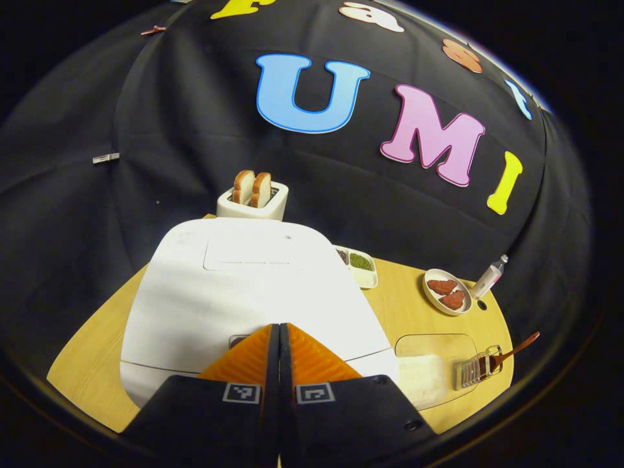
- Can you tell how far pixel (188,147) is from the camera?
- Roughly 0.514 metres.
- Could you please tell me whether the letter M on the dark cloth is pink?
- Yes, the letter M is pink.
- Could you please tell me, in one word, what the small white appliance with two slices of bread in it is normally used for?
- Toasting
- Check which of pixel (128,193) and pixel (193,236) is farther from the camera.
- Pixel (128,193).
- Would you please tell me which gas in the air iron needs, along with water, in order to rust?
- Iron needs oxygen, along with water, in order to rust.
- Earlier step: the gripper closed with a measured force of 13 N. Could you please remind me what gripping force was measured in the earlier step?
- The measured gripping force was 13 N.
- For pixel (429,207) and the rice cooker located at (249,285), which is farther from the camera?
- Pixel (429,207).
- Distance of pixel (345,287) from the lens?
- Roughly 0.225 metres.
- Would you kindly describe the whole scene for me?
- A black gripper with orange finger pads reaches toward a large white appliance on a light wooden table. Around it are a small appliance holding bread, a bowl of reddish-brown food, a bottle and a tool with a wooden handle. Colourful letters hang on a dark cloth behind the table.
